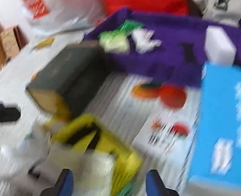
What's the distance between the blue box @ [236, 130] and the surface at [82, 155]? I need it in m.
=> 0.147 m.
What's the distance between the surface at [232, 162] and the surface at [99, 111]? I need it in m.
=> 0.191 m.
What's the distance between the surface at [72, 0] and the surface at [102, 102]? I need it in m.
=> 0.333 m.
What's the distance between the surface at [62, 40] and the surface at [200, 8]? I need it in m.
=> 0.382 m.
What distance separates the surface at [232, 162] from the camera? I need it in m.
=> 0.116 m.
